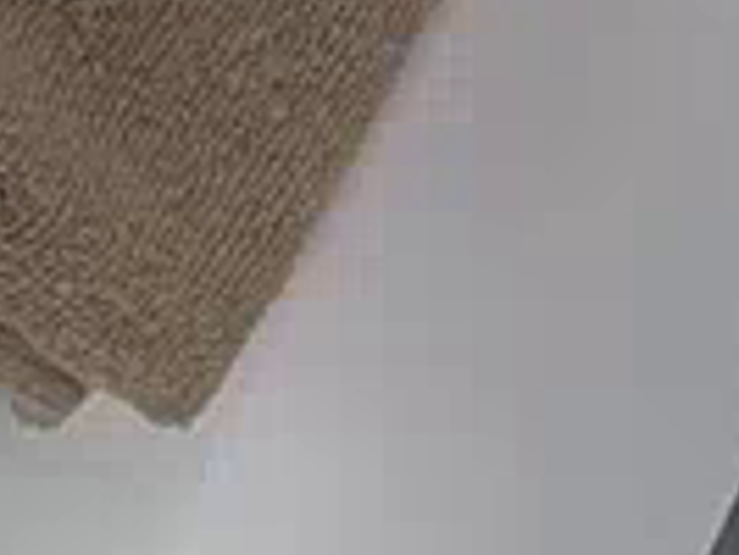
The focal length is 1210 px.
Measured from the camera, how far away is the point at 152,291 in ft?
0.707

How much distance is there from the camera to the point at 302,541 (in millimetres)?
280

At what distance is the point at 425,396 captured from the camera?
0.939 feet

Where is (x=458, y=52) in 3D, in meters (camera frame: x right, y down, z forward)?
(0.019, -0.050, 0.267)

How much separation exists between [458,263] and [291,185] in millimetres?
61

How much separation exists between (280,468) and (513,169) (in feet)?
0.284

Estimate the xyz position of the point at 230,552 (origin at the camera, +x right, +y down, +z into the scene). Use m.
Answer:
(-0.032, 0.060, 0.271)

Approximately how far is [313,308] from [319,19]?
6.6cm

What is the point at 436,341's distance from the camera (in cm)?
28.4

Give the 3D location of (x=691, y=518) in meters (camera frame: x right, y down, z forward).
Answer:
(0.084, 0.063, 0.341)

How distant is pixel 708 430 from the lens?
33.6cm

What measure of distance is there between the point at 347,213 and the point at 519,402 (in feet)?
0.231

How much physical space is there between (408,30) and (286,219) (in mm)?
47

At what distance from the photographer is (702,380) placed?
0.330 meters

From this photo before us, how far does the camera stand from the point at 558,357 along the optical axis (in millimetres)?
303

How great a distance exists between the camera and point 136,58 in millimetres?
211

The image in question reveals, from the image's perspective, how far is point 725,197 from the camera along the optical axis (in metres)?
0.318
